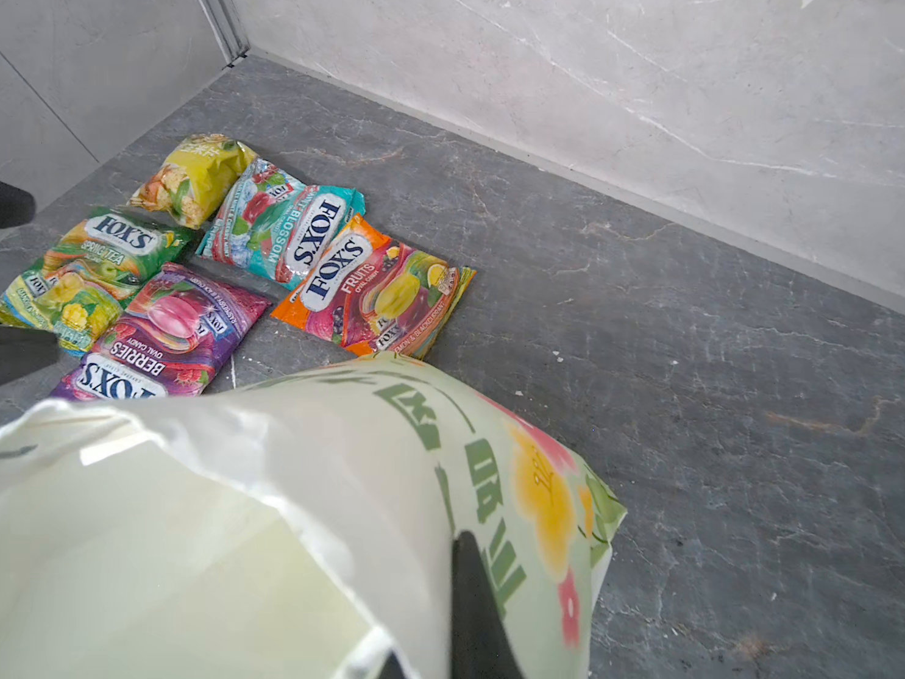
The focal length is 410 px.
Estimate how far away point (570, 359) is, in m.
0.387
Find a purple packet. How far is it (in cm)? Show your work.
Location: (188, 318)
Opposite edges: (123, 314), (205, 387)
Span in the image = √((205 − 123)² + (387 − 314)²) = 110 px
Actual span ≈ 10.9 cm
Distance = focal length × actual span / span in the image = 410 × 10.9 / 110 = 40.6 cm
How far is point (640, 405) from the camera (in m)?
0.363
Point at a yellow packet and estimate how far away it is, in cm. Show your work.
Location: (204, 166)
Opposite edges: (166, 211), (231, 139)
Span in the image = √((231 − 166)² + (211 − 139)²) = 97 px
Actual span ≈ 10.6 cm
Distance = focal length × actual span / span in the image = 410 × 10.6 / 97 = 44.8 cm
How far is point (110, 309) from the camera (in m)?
0.418
